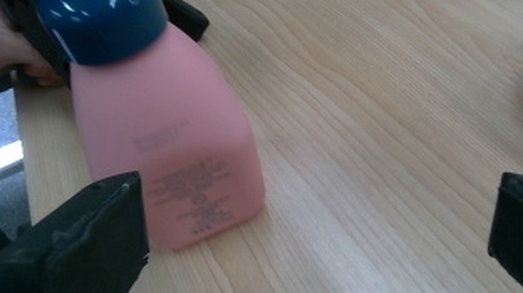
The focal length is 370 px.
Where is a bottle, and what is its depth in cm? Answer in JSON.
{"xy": [163, 121], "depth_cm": 13.2}
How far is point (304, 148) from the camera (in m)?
0.233
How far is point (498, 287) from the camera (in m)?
0.170
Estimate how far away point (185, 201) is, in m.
0.164
